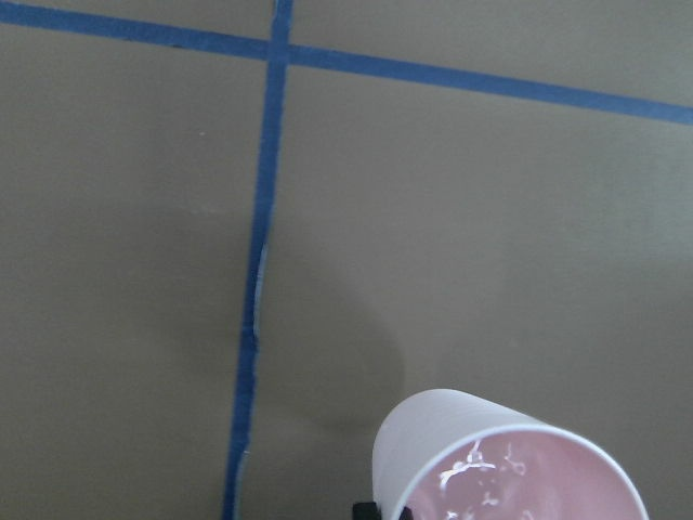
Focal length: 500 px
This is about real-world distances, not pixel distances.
Pixel [650, 16] and pixel [644, 385] are 20.9 centimeters apart.
Pixel [604, 340] has a depth from the camera of 28.1 centimeters.
The distance between the lens and pixel [36, 446] is 23.2 centimeters.
From where the picture was taken, pixel [650, 16] is about 28.5 centimeters away.
From the lens, pixel [604, 39] is about 28.0 centimeters away.
The range from the camera to pixel [297, 353] is 25.2 centimeters.
